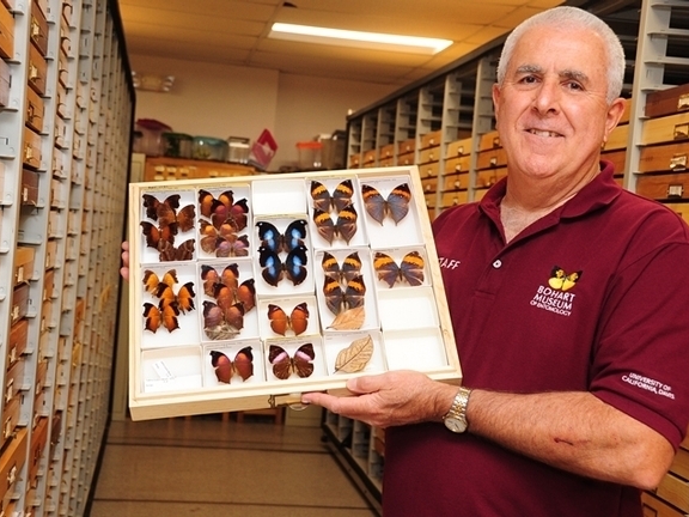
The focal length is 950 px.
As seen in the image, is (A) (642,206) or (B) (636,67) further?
(B) (636,67)

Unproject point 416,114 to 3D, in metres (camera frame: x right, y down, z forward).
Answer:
(0.54, -1.07, 7.08)

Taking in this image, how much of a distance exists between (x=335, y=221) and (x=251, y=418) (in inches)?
280

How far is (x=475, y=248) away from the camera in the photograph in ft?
6.94

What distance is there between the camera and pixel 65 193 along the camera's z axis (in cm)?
302

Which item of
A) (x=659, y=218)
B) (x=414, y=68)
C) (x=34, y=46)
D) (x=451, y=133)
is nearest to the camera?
(x=659, y=218)

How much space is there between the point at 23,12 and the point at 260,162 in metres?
7.94

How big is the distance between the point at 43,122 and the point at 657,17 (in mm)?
2069

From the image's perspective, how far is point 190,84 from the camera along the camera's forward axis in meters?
10.4

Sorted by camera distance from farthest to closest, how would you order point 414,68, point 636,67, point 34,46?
point 414,68
point 636,67
point 34,46

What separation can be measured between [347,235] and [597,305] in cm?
60

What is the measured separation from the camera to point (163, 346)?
1980 millimetres

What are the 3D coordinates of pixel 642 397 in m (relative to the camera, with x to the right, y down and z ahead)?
(0.52, 0.24, 1.67)

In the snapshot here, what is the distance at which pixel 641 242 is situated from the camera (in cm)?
178

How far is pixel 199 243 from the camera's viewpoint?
2.11 meters

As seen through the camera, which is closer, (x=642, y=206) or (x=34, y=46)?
(x=642, y=206)

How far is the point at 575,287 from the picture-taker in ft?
6.01

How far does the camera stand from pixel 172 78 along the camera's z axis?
33.5 feet

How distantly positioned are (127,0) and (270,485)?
13.5 feet

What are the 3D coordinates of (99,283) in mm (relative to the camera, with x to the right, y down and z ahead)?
(-1334, 134, 5182)

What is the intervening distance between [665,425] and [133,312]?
107cm

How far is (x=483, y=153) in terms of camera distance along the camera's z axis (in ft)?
16.4
